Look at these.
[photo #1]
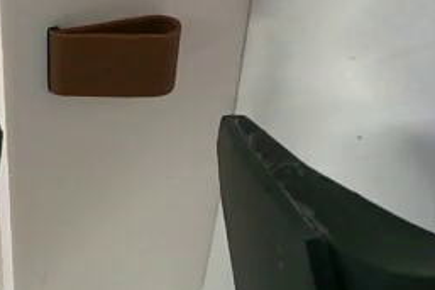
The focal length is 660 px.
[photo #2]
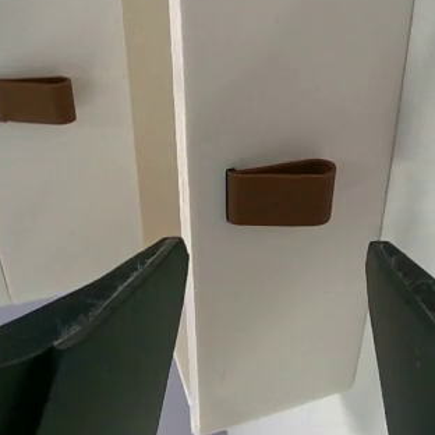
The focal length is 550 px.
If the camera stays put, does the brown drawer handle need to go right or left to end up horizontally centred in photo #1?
right
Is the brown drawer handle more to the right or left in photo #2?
right
